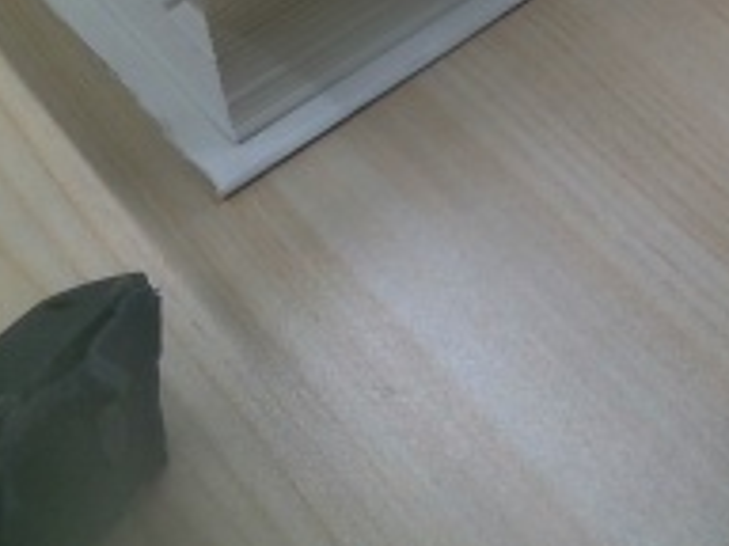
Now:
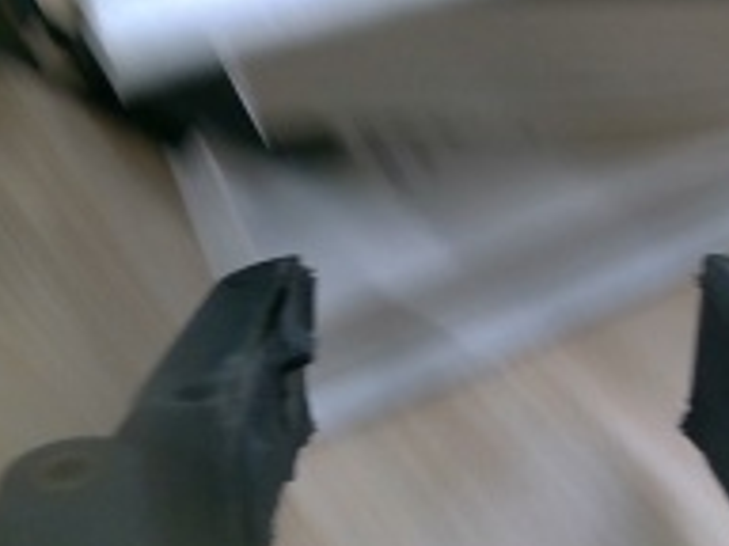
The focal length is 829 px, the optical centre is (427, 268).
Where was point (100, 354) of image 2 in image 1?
out of view
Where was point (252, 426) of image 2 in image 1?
on the gripper
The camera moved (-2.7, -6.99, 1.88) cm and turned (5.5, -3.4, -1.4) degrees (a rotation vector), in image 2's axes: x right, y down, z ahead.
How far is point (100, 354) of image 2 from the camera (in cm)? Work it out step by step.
Same point in image 1: out of view, so can't triangulate
Estimated depth ≈ 14.4 cm
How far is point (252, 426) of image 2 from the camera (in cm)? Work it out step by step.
Same point in image 1: it moves with the camera, so can't triangulate
Estimated depth ≈ 7.3 cm
